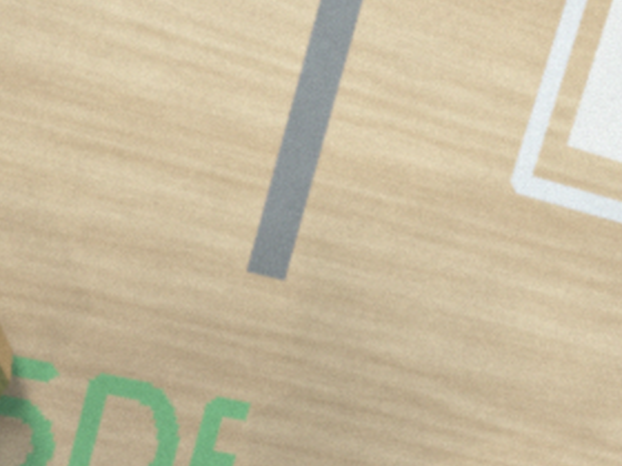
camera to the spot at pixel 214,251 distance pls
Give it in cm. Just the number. 12.9
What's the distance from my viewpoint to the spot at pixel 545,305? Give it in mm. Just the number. 140
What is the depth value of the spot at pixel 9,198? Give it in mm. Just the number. 123
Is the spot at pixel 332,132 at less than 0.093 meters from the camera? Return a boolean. false
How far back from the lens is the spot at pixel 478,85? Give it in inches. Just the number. 5.2
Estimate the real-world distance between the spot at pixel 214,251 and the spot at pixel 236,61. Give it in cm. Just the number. 2.2
